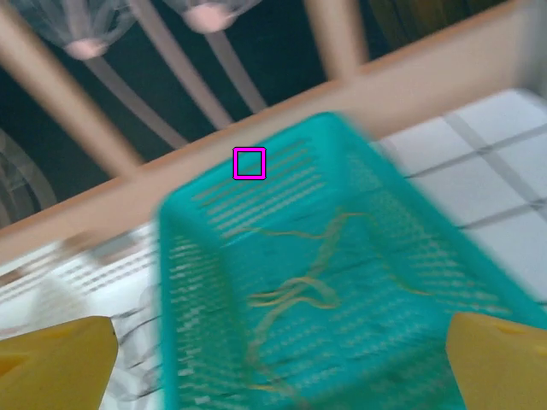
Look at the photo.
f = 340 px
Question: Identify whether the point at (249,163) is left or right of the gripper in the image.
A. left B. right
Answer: A.

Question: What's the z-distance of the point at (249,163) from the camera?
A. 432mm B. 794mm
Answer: A.

